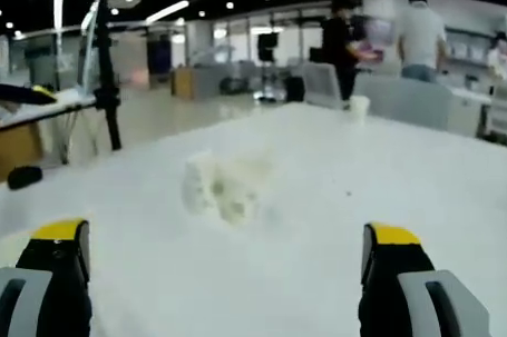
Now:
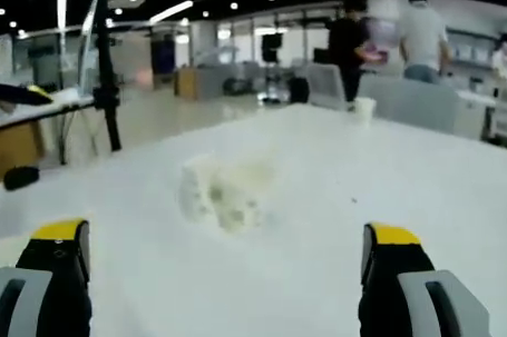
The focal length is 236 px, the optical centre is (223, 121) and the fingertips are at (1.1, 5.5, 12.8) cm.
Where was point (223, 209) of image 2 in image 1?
[224, 202]
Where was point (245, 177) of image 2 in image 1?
[245, 171]
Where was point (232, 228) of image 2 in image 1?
[233, 220]
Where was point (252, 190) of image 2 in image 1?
[252, 183]
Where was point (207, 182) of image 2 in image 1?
[210, 177]
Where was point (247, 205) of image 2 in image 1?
[248, 197]
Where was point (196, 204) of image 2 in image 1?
[199, 197]
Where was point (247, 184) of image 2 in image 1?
[247, 177]
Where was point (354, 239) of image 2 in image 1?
[353, 238]
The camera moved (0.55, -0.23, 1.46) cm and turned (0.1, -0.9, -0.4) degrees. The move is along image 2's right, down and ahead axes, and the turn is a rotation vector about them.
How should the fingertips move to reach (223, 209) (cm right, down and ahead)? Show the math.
Same point in image 1: (224, 202)
Lens distortion: small
Without the rotation = (224, 202) rotated by (-0.1, 0.9, 0.4) degrees = (227, 202)
Disparity in y = 202 - 209 = -7 px, too small to triangulate
Depth ≈ 28.7 cm
Right of the camera ≈ 0.0 cm
Down from the camera ≈ 11.3 cm
From the fingertips = (right, down, depth) - fingertips = (0.0, 11.3, 28.7) - (1.1, 5.5, 12.8) = (-1.1, 5.8, 15.9) cm
If I closed now, would that point be between the fingertips? no
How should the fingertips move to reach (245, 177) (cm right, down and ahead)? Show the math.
Same point in image 1: (245, 171)
Lens distortion: small
Without the rotation = (245, 171) rotated by (-0.1, 0.9, 0.4) degrees = (248, 172)
Disparity in y = 172 - 177 = -5 px, too small to triangulate
Depth ≈ 28.2 cm
Right of the camera ≈ 2.8 cm
Down from the camera ≈ 6.8 cm
From the fingertips = (right, down, depth) - fingertips = (2.8, 6.8, 28.2) - (1.1, 5.5, 12.8) = (1.7, 1.3, 15.4) cm
If I closed now, would that point be between the fingertips? no
